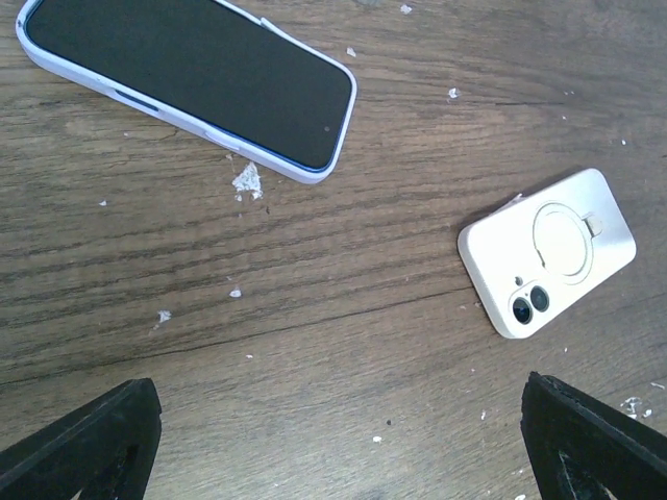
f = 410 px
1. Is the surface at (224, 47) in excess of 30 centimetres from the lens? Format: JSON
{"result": false}
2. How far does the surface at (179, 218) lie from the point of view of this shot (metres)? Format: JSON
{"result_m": 0.193}
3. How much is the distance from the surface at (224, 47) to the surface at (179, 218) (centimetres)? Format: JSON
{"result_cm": 9.1}
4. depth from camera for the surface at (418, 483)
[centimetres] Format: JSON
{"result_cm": 21.0}
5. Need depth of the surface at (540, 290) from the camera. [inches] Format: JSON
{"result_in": 10.0}
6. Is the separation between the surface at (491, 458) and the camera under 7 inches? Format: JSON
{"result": false}
